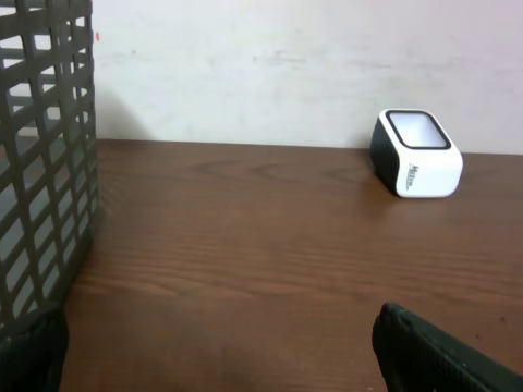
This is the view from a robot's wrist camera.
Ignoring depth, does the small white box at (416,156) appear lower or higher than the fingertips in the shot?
Higher.

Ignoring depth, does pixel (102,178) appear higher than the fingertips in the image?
Yes.

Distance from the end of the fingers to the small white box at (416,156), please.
Approximately 44.2 cm.

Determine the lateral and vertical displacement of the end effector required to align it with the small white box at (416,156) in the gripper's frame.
25.2 cm to the right and 7.8 cm down.

